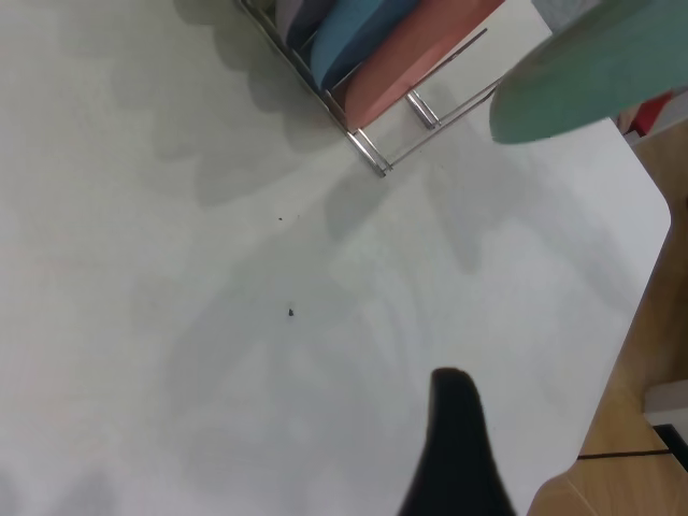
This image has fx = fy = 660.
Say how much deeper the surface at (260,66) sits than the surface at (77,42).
8.1 centimeters
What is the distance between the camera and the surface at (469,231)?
56.3 centimeters
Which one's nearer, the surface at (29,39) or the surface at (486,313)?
The surface at (29,39)
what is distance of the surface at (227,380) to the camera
39.0 centimeters
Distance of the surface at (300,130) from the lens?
48.4 centimeters
